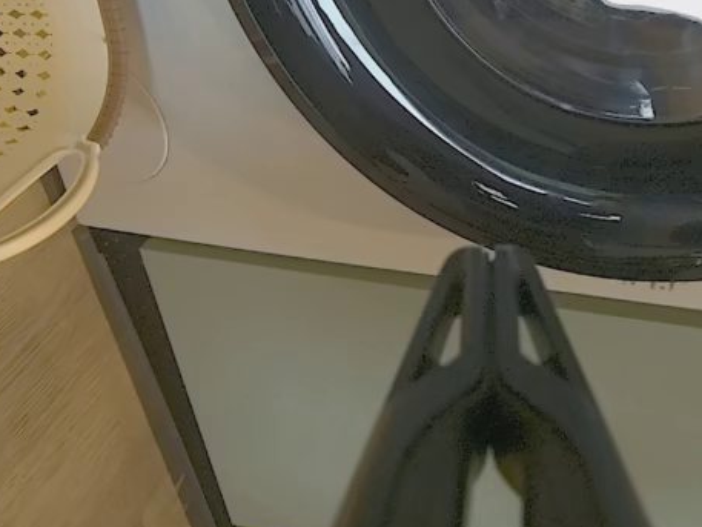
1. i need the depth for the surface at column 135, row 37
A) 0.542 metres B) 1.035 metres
A) 0.542 metres
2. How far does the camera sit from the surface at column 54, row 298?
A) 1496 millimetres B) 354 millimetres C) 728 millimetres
C) 728 millimetres
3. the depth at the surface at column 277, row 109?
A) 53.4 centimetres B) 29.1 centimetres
A) 53.4 centimetres
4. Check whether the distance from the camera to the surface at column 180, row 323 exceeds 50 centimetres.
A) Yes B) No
A) Yes
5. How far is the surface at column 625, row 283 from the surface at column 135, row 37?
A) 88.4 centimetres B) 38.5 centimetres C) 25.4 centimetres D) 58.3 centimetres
B) 38.5 centimetres
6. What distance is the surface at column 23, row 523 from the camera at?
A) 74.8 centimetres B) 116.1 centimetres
A) 74.8 centimetres
